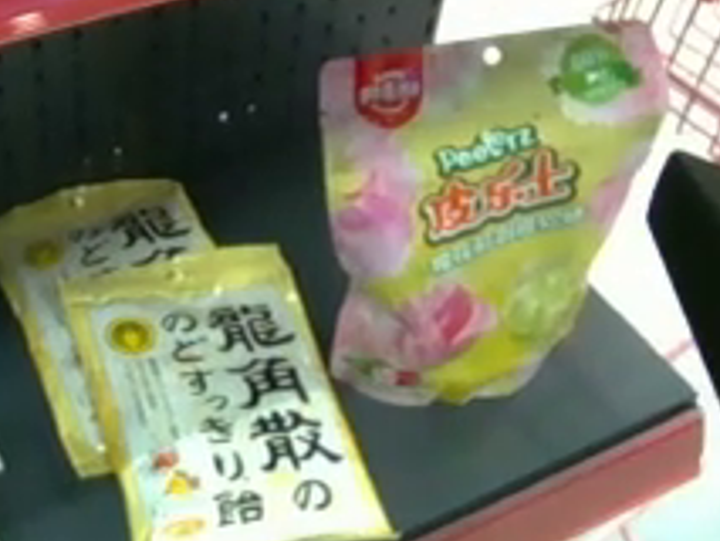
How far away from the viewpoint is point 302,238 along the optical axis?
688 millimetres

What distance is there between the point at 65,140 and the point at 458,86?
251 millimetres

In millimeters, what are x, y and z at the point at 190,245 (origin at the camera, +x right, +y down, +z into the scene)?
(-101, -15, 657)

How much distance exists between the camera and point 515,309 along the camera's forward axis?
0.604 m

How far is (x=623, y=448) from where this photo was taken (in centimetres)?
63.9

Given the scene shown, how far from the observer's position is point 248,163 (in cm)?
72.8

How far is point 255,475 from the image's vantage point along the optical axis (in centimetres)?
55.6

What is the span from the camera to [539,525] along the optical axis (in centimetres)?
62.6

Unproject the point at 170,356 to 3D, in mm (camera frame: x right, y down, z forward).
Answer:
(-101, 46, 589)

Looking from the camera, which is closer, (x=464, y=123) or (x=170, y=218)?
(x=464, y=123)

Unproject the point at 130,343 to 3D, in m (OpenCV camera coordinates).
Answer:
(-0.124, 0.040, 0.590)

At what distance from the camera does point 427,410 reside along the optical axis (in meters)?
0.625

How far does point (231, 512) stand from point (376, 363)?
0.390 ft

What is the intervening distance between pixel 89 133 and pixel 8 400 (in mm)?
176

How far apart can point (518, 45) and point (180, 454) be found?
258 mm

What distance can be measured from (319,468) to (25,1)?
0.402 meters

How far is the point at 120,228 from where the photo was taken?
25.77 inches

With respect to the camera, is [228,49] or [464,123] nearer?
[464,123]

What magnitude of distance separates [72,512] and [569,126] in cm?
30.8

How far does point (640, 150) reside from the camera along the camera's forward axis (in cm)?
57.8
